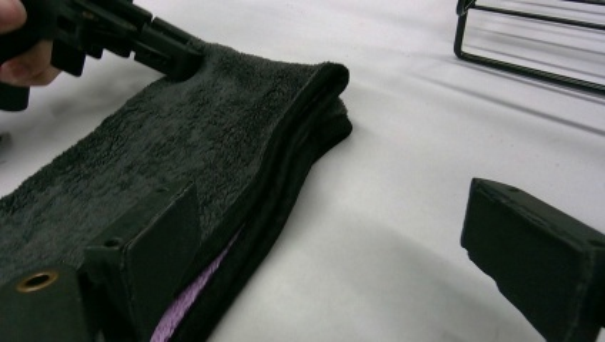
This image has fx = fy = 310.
[INFO] the spot at x=323, y=203 distance from lens: 153 mm
[INFO] direct distance the spot at x=103, y=144–the spot at x=385, y=32: 202 mm
[INFO] the spot at x=106, y=167 depth beyond the spot at x=433, y=210: 37 mm
